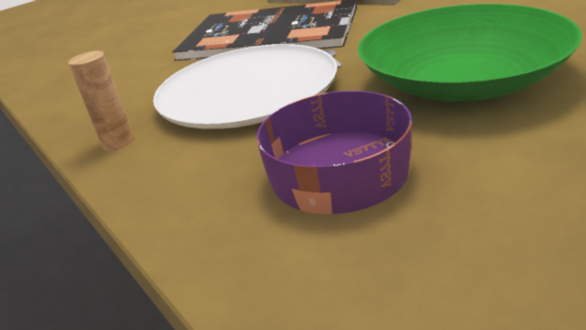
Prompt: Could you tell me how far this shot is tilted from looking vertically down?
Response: 59 degrees

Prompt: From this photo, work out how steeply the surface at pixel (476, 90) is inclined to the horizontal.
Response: 53 degrees

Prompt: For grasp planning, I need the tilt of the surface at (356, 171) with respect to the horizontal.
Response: 89 degrees

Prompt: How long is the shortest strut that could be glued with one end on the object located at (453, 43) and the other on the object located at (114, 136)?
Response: 20.8 cm

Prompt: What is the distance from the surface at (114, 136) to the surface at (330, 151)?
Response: 19.3 cm

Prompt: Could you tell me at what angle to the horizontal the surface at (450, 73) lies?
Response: 0 degrees

